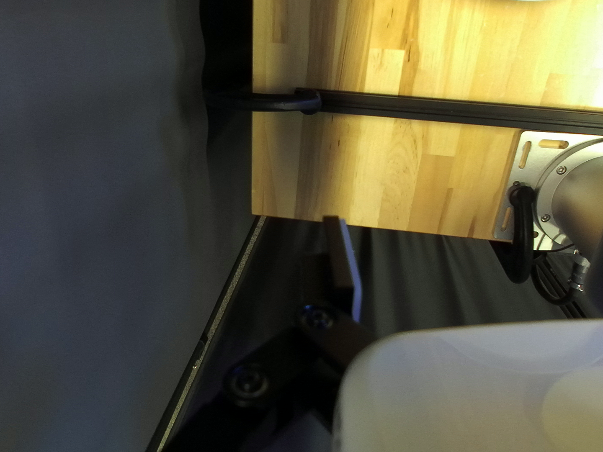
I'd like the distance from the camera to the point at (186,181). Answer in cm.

about 56.9 cm

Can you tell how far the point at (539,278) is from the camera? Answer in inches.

about 21.1 in

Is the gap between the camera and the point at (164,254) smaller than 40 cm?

no

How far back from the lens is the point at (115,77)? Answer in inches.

about 15.8 in

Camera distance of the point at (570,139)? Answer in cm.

about 46.0 cm

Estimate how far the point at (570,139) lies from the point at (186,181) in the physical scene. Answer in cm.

about 43.4 cm

